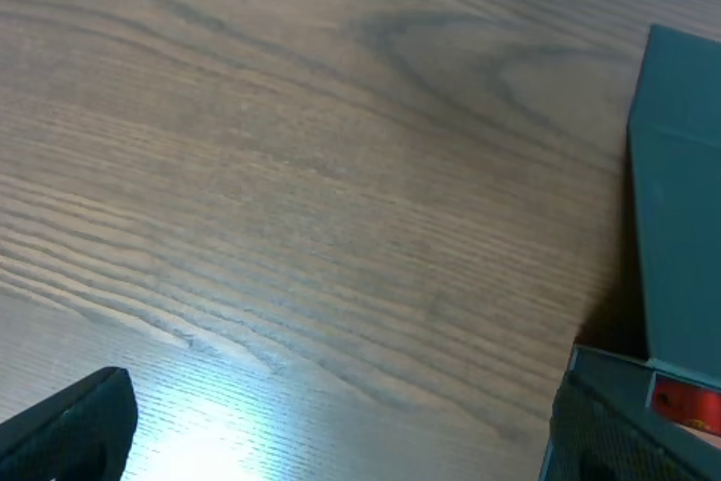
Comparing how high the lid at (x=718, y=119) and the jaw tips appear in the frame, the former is higher.
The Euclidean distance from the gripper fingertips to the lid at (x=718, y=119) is 389 mm.
